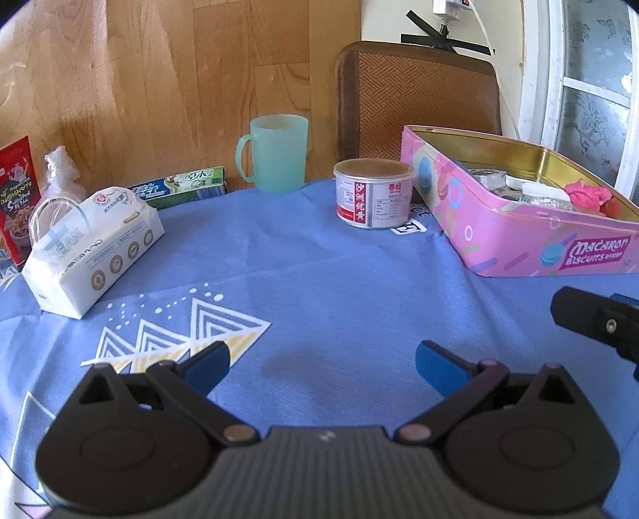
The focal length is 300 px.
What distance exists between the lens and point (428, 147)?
30.9 centimetres

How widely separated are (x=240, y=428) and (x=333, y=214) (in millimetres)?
287

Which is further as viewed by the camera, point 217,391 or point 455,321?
point 455,321

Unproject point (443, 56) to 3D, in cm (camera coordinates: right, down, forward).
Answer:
(21.4, -40.3, 41.0)

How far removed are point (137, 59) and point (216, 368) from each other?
19.23 inches

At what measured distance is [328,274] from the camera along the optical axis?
9.48 inches

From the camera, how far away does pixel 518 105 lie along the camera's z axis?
0.516 metres

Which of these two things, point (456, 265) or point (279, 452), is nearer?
point (279, 452)

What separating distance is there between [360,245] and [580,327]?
200mm

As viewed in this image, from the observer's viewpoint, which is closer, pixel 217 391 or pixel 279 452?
pixel 279 452

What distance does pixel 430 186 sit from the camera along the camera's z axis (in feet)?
1.040

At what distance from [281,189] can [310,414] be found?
1.087ft

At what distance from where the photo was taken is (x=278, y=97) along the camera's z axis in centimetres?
41.6

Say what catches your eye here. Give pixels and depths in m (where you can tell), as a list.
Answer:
- white tissue pack [94,243]: 0.217 m
- blue tabletop [339,272]: 0.242 m
- can [373,193]: 0.278 m
- toothpaste box [181,187]: 0.390 m
- red snack packet [15,203]
- knotted plastic bag [60,171]

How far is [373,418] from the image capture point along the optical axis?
142 millimetres

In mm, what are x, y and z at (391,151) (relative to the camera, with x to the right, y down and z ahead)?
(112, -217, 485)

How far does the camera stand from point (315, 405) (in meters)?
0.150

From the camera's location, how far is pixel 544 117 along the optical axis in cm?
49.3
